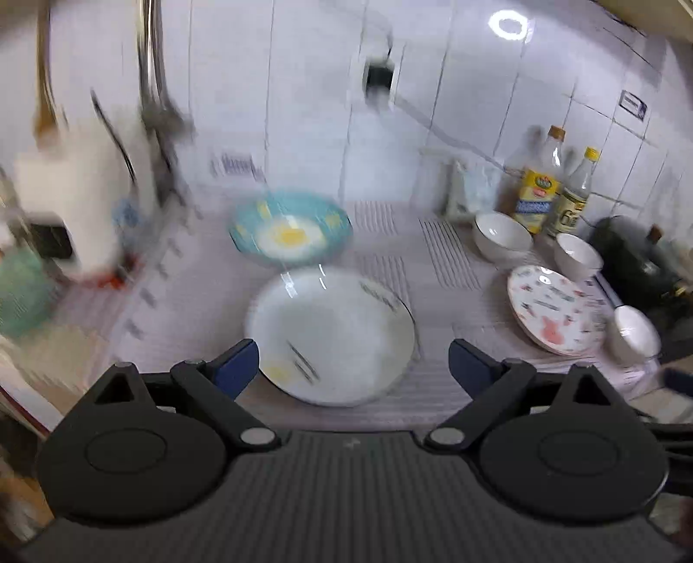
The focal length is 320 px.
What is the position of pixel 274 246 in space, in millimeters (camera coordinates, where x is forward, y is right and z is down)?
(504, -119, -37)

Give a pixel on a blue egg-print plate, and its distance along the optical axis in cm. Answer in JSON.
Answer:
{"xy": [290, 232], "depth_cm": 53.5}

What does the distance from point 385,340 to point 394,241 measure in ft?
0.755

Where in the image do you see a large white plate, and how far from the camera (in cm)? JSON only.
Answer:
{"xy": [331, 336], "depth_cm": 37.9}

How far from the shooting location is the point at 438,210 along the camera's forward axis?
26.29 inches

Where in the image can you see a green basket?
(20, 288)

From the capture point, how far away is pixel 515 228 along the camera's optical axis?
56.4cm

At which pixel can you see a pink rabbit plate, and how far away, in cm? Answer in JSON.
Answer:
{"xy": [557, 314], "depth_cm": 47.5}

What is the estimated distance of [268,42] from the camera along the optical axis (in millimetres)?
434

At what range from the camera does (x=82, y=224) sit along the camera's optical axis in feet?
1.071

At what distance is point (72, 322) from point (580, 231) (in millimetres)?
1089

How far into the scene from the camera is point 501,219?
58.0 cm

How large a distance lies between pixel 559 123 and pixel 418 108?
320mm

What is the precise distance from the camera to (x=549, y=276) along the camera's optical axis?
20.44 inches

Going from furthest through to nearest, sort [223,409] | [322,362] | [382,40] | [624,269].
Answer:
1. [624,269]
2. [382,40]
3. [322,362]
4. [223,409]

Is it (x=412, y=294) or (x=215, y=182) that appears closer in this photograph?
(x=412, y=294)

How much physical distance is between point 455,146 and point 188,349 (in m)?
0.564

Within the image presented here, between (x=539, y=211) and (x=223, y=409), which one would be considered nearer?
(x=223, y=409)

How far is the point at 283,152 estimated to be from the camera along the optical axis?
57.2cm

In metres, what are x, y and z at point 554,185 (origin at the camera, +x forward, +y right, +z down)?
(0.546, 0.403, -0.169)

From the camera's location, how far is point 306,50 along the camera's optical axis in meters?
0.450
